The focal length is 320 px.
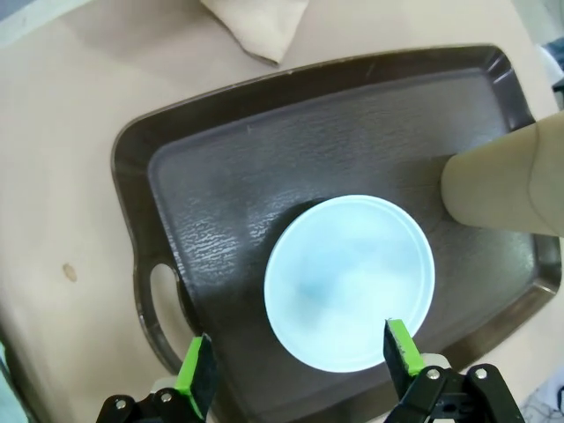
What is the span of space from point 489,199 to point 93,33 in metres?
0.330

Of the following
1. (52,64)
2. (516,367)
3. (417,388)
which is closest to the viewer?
(417,388)

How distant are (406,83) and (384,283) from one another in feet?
0.615

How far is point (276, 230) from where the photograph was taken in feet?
0.766

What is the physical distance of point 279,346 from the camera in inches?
9.31

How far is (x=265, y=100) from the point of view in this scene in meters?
0.228

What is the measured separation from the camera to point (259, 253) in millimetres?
230

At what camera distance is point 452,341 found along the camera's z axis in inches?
10.81

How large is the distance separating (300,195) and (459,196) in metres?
0.133

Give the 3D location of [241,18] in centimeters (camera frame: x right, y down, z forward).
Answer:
(-2.9, -16.2, 22.5)

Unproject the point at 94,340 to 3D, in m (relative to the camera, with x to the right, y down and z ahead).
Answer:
(-0.140, 0.094, 0.205)

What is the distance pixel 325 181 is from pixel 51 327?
0.247m

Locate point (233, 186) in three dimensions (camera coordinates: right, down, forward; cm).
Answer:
(-3.2, -2.3, 22.9)

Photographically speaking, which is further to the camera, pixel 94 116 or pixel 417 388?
pixel 94 116

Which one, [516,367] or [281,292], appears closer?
[281,292]

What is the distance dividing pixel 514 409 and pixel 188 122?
236mm

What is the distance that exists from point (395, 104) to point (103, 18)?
0.264 metres

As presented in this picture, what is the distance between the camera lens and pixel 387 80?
0.849ft

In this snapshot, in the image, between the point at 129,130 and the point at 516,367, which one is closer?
the point at 129,130

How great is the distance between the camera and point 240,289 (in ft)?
0.750

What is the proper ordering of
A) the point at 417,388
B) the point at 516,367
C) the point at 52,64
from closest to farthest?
the point at 417,388, the point at 52,64, the point at 516,367

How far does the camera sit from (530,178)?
146mm

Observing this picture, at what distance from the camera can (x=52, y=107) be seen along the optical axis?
19.2cm
